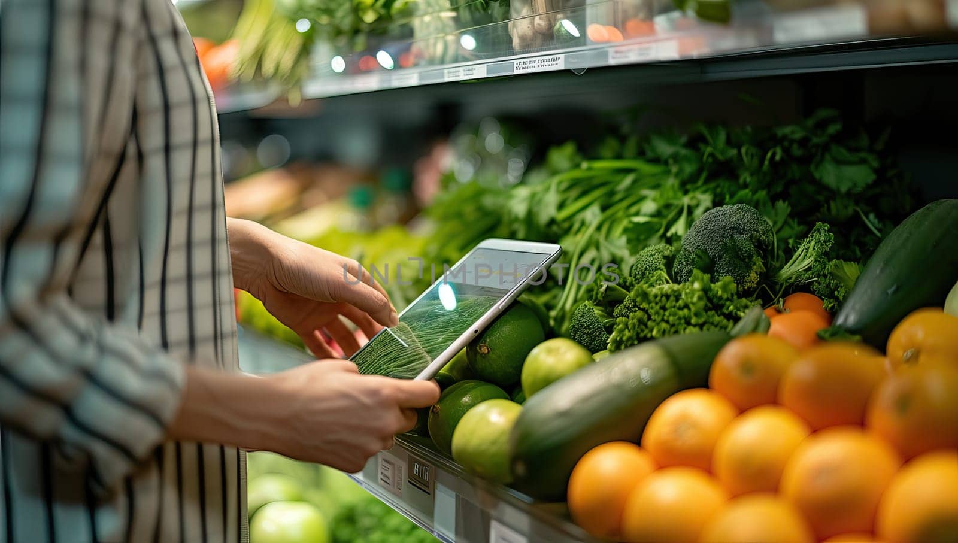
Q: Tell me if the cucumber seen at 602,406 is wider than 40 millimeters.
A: Yes
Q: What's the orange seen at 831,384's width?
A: About 70 millimeters
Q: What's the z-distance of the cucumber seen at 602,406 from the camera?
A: About 753 millimeters
